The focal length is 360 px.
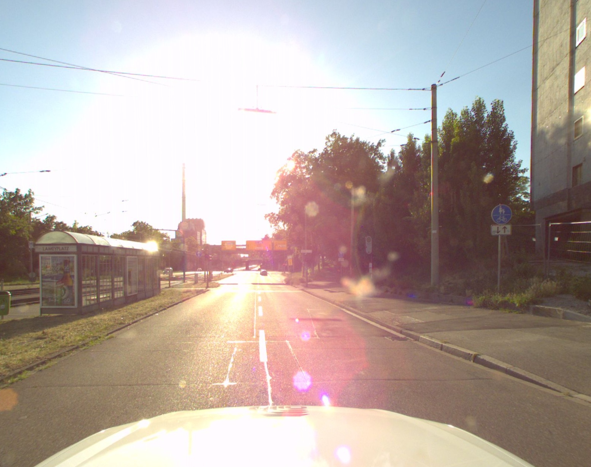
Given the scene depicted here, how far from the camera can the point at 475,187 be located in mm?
16667

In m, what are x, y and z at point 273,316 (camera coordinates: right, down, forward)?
(-0.75, 2.69, 11.54)

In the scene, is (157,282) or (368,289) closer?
(157,282)

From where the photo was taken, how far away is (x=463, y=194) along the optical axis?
55.5 ft

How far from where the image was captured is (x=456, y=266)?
18.9 m

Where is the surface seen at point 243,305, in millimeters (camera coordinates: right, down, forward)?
(-2305, 3108, 15512)

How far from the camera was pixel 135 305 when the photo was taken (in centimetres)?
1443

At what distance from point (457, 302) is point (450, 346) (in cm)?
702

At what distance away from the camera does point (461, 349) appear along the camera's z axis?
6564 millimetres

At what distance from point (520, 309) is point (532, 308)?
17.1 inches

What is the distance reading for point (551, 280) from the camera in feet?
38.0

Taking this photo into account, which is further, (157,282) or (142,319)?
(157,282)

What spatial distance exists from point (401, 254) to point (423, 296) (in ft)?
38.1

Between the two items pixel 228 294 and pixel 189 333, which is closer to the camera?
pixel 189 333

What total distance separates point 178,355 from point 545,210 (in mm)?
28516

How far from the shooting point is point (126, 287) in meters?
16.3

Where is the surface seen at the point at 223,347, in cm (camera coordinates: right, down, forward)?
(-143, 224, 692)

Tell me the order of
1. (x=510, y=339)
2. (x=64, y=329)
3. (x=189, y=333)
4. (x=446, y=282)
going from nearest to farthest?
(x=510, y=339) < (x=189, y=333) < (x=64, y=329) < (x=446, y=282)

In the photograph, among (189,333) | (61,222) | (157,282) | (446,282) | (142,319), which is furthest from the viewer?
(61,222)

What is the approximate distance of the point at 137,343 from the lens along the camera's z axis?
7.18 m

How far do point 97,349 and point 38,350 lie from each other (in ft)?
3.60

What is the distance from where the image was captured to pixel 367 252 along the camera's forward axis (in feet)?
77.2

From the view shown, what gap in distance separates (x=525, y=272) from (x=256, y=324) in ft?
32.1
